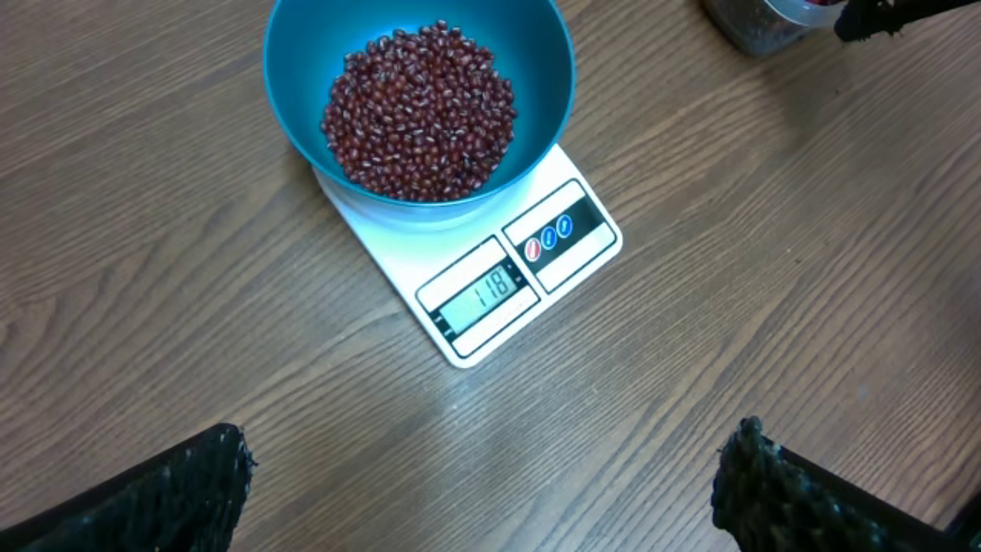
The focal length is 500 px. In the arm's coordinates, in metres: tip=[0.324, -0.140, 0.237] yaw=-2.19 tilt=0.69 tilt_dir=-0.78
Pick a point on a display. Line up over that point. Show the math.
Display: pixel (492, 289)
Going straight down, the gripper lands at: (441, 408)
Gap right in the image ≈ 0.030 m
Gap up in the image ≈ 0.078 m
Image right, in the arm's axes = (cos(yaw), sin(yaw)) = (cos(-2.19), sin(-2.19)) = (-0.580, -0.814)
Image up, in the arm's axes = (-sin(yaw), cos(yaw)) = (0.814, -0.580)
Move = gap right × image right + gap up × image up = 0.030 × (-0.580, -0.814) + 0.078 × (0.814, -0.580) = (0.046, -0.070) m
New position = tip + move = (0.324, -0.140) + (0.046, -0.070) = (0.370, -0.210) m
Length of the move = √(0.046² + (-0.070)²) = 0.084 m
Lined up before moving (within 0.02 m)? 0.084 ≥ 0.02, so no
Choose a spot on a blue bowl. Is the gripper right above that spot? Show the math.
Blue bowl: pixel (322, 29)
Going straight down, the gripper lands at: (441, 408)
Gap right in the image ≈ -0.082 m
Gap up in the image ≈ 0.220 m
Image right, in the arm's axes = (cos(yaw), sin(yaw)) = (cos(-2.19), sin(-2.19)) = (-0.580, -0.814)
Image up, in the arm's axes = (-sin(yaw), cos(yaw)) = (0.814, -0.580)
Move = gap right × image right + gap up × image up = -0.082 × (-0.580, -0.814) + 0.220 × (0.814, -0.580) = (0.227, -0.061) m
New position = tip + move = (0.324, -0.140) + (0.227, -0.061) = (0.551, -0.201) m
Length of the move = √(0.227² + (-0.061)²) = 0.235 m
Lined up (within 0.02 m)? 0.235 ≥ 0.02, so no
